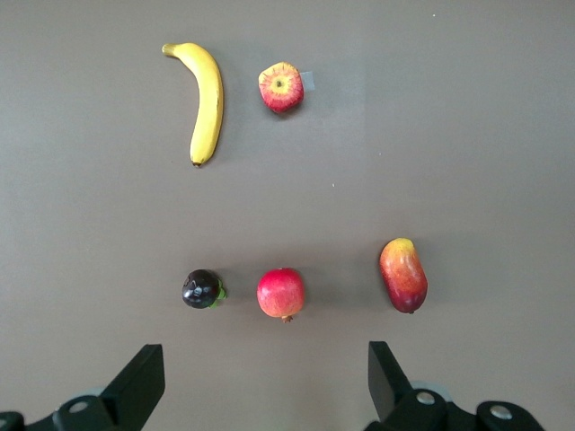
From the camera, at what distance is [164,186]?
22.80 inches

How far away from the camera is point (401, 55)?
20.95 inches

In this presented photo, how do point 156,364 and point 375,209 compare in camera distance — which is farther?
point 375,209

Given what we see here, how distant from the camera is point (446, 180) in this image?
55.8 centimetres

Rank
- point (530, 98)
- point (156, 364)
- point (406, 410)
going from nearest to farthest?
point (406, 410), point (156, 364), point (530, 98)

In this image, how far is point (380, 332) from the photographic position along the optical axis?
0.603 m

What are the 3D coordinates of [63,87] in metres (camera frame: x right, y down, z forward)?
(-0.369, -0.214, 0.560)

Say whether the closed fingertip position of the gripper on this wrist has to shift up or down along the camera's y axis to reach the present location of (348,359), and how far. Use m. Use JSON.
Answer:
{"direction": "down", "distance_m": 0.186}

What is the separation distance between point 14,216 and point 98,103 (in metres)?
0.250

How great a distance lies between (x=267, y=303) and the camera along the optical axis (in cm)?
53.8

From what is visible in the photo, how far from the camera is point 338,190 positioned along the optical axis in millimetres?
568

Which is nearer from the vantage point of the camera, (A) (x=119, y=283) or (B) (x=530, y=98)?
(B) (x=530, y=98)

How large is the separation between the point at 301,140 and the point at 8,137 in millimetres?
489

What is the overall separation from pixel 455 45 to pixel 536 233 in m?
0.327

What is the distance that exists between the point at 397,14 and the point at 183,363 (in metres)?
0.681

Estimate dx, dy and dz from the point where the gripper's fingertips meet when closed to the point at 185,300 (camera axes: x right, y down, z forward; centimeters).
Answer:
(-15.7, 6.7, 39.0)

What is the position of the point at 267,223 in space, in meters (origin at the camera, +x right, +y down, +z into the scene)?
(-0.038, 0.006, 0.581)

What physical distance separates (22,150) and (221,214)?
351mm

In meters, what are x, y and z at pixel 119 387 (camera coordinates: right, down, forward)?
(-0.058, 0.057, 0.117)

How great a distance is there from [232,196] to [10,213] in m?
0.390

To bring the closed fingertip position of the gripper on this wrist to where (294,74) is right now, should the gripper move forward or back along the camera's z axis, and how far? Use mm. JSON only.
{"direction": "forward", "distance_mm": 322}

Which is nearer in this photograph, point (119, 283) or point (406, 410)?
point (406, 410)

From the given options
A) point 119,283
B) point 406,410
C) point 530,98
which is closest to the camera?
point 406,410

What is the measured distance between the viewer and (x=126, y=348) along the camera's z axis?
628 millimetres

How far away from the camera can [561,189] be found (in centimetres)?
55.1

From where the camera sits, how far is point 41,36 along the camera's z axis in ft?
1.803

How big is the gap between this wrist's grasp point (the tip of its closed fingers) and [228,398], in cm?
55.1
